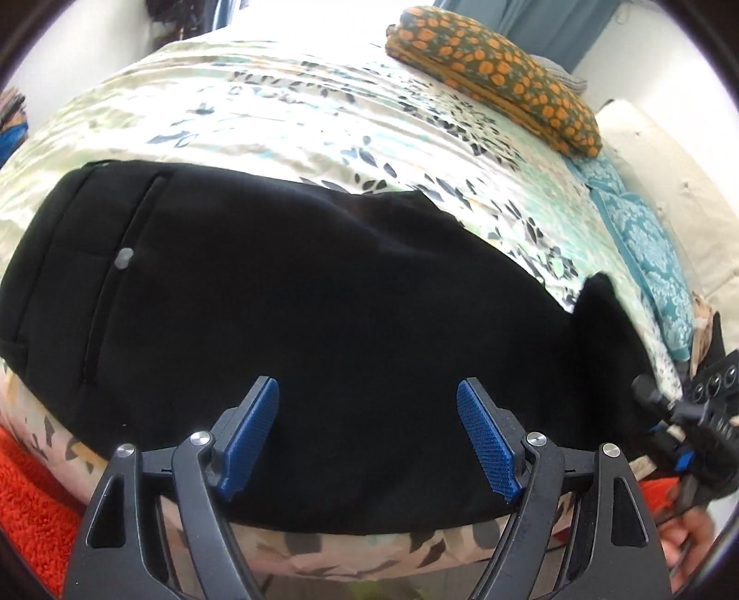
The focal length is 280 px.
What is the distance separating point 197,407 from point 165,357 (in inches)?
1.10

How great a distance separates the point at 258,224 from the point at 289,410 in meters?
0.103

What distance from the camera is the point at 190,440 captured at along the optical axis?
0.066 m

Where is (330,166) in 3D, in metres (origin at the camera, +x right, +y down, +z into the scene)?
(-0.036, -0.142, 0.265)

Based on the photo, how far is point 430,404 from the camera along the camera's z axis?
0.541ft

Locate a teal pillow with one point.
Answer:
(647, 249)

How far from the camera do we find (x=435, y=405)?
16.6 cm

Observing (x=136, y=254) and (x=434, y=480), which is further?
(x=434, y=480)

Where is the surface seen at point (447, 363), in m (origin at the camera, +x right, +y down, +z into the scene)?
(0.055, 0.039, 0.183)

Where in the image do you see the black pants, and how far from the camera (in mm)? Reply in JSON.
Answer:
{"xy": [324, 300], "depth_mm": 163}

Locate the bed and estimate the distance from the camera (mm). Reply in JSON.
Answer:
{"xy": [277, 106], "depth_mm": 309}

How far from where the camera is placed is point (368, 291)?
18.1 cm

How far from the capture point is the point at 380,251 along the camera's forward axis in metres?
0.196

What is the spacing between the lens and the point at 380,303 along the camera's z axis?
0.599ft

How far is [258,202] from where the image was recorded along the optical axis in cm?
15.4

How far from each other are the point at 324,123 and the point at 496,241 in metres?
0.266

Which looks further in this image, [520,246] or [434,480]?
[520,246]

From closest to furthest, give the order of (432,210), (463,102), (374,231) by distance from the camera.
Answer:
(374,231)
(432,210)
(463,102)

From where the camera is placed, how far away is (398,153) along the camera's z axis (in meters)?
0.333

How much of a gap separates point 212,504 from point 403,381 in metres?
0.132
